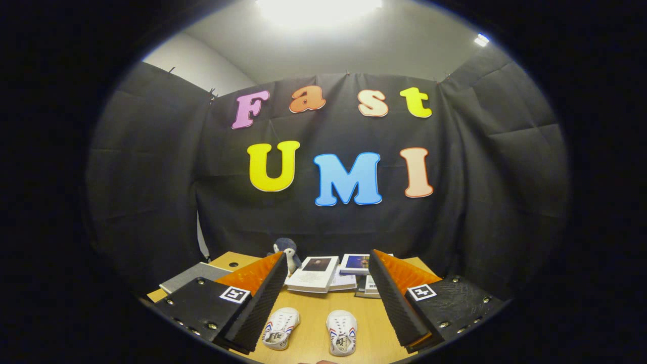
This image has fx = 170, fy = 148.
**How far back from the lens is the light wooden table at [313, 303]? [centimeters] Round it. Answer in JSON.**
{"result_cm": 46}

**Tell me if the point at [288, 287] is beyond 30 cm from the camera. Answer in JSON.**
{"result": true}

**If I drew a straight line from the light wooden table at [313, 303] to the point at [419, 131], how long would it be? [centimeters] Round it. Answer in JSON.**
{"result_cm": 110}

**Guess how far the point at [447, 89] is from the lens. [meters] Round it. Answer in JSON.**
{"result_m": 0.72}

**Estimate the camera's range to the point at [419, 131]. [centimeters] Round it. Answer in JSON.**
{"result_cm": 81}

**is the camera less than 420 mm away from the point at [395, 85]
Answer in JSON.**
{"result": false}

